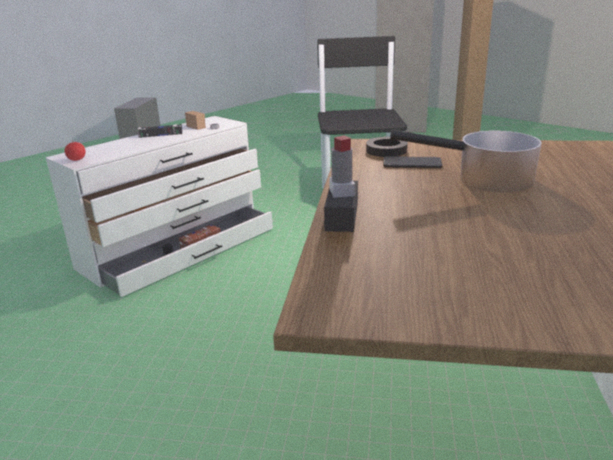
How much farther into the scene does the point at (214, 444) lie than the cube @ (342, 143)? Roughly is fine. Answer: Around 0.5 meters
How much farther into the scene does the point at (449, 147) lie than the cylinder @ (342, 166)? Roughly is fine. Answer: Around 0.2 meters
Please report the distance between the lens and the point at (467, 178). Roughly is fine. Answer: Around 1.2 meters
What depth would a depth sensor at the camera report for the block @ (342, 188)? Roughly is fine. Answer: Around 1.1 meters
